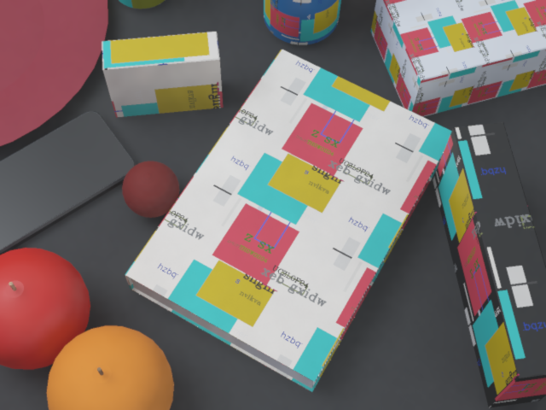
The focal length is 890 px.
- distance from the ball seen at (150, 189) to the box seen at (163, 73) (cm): 9.2
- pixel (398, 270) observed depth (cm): 66.8
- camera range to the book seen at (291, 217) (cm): 65.3
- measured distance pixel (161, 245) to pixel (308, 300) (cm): 11.3
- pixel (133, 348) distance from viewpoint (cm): 56.8
